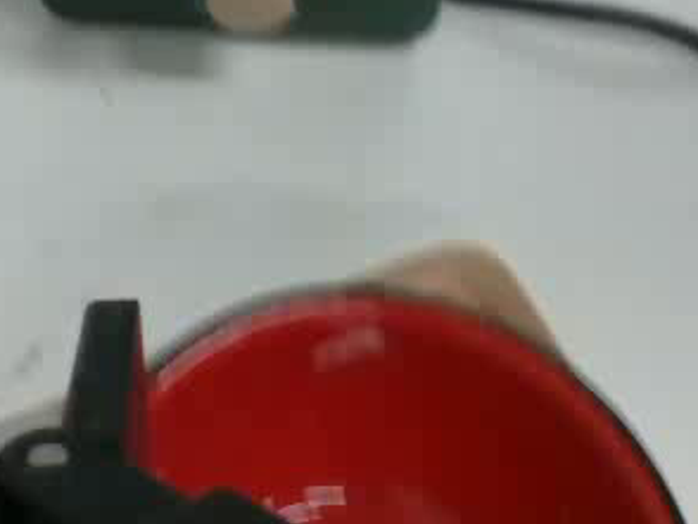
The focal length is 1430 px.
Q1. need distance the surface at (72, 243) to the surface at (547, 503)
Round it. Use a full sentence.
A1. A straight line from the surface at (72, 243) to the surface at (547, 503) would be 16 cm long.

Q2. The surface at (10, 117) and the red bowl near (404, 425): which one is nearer to the camera? Use a full sentence.
A2. Of the surface at (10, 117) and the red bowl near (404, 425), nearest the camera position is the red bowl near (404, 425).

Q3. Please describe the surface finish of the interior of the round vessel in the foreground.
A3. The interior is smooth and glossy, with pale reflections of light visible on it.

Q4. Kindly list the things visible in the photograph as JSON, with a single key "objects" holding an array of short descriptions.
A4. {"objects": ["red bowl", "black gripper part", "tan object behind the bowl", "dark green object with a beige round patch", "black cable", "white surface"]}

Q5. How far are the red bowl near (404, 425) and the surface at (502, 352) from each other? Round it. Use a full sentence.
A5. Taking depth into account, the red bowl near (404, 425) and the surface at (502, 352) are 3 cm apart.

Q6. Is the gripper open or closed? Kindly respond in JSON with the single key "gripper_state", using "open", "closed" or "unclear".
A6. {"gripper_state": "unclear"}

